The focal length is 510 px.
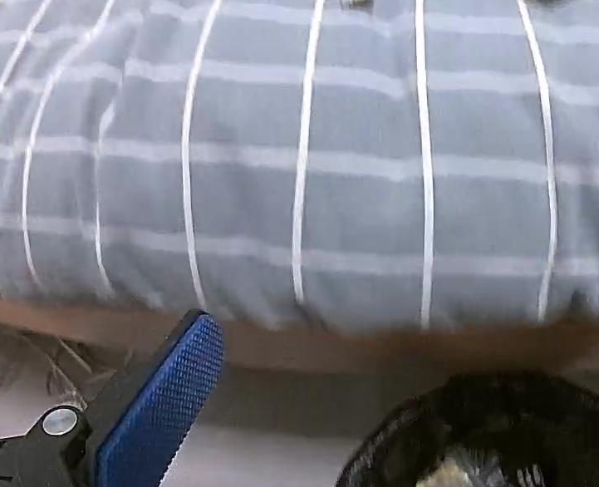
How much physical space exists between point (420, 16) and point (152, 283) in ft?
0.553

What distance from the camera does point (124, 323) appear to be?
35.7 centimetres

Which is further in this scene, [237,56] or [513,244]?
[237,56]

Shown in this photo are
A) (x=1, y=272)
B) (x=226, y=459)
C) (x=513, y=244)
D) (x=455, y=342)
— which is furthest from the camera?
(x=226, y=459)

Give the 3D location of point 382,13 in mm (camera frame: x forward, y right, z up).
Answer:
(212, 35, 103)

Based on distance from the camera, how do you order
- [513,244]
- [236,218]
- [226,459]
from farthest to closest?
[226,459], [236,218], [513,244]

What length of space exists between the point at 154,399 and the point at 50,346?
0.768 m

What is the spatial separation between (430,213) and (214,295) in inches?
3.83

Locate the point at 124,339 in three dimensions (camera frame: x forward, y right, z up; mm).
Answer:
(415, -152, -83)

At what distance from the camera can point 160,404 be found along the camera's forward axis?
92 mm

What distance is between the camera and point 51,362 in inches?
28.47

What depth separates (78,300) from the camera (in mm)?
247

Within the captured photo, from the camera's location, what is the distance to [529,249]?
0.178 metres

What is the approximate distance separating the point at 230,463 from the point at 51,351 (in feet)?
1.094

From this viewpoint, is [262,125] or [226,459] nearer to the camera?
[262,125]

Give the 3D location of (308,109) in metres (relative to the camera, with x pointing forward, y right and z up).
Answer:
(0.194, 0.003, 0.051)

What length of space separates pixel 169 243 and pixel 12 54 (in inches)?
6.34

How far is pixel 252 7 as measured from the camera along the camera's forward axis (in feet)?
0.716

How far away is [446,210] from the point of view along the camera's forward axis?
0.180m

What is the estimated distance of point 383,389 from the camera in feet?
2.123

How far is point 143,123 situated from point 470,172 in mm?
135

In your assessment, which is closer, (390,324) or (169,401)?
(169,401)

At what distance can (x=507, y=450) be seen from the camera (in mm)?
507
